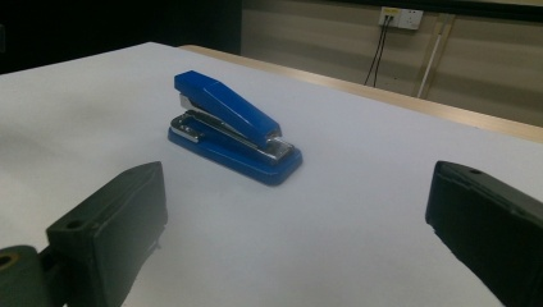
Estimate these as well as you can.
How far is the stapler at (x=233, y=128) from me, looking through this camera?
9.4 inches
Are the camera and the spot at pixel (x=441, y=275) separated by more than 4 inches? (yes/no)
Yes
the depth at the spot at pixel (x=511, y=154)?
10.5 inches
